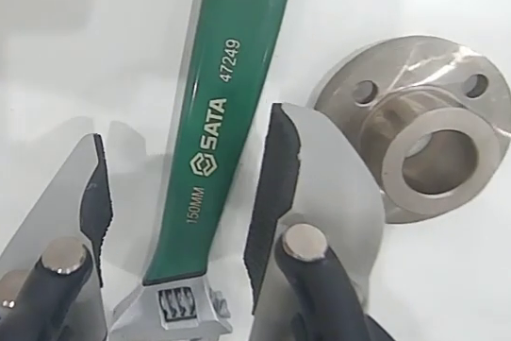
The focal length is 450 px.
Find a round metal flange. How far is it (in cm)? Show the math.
Pixel: (421, 110)
Opposite edges: (378, 43), (474, 195)
Size in the image = √((474 - 378)² + (195 - 43)²) = 180 px
True size ≈ 4.8 cm
Distance = focal length × true size / size in the image = 450 × 4.8 / 180 = 12.0 cm
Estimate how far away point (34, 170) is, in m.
0.15
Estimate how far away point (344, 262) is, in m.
0.09
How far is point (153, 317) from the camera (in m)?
0.15
